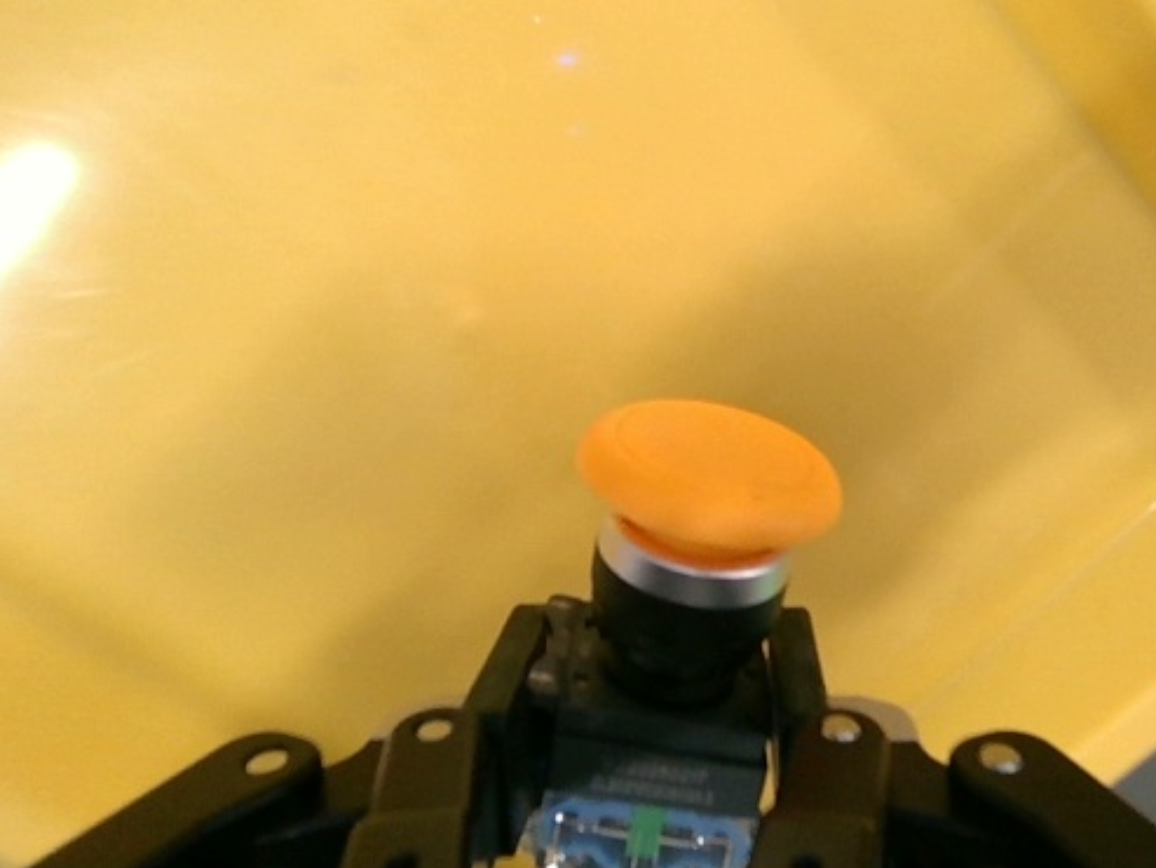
The horizontal direction the yellow tray at (399, 130) must move in the image to reach the orange-yellow button is right.
Vertical direction in the photo, the yellow tray at (399, 130) to the orange-yellow button: down.
